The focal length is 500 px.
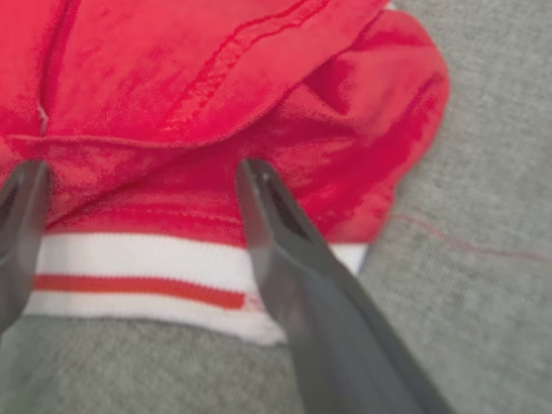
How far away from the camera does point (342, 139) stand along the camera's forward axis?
0.403ft

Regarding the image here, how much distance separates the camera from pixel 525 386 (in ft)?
0.33

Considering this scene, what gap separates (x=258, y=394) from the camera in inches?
3.90

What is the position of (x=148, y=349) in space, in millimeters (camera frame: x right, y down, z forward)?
(-26, 30, 103)

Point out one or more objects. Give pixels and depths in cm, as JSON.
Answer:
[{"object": "crumpled red garment", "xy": [79, 24], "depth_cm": 11.3}]

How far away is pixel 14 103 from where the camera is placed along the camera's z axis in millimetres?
107

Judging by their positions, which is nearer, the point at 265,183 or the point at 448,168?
the point at 265,183

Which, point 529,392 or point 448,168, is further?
point 448,168

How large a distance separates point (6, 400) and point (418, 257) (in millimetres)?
90

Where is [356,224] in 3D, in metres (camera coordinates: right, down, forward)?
(0.017, 0.003, 0.113)

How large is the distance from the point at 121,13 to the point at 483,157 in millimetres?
92

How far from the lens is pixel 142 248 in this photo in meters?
0.11

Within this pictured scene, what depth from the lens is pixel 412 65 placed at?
130 millimetres

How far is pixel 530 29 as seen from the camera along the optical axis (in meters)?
0.15

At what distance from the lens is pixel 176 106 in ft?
0.37

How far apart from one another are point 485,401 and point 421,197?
0.04 meters
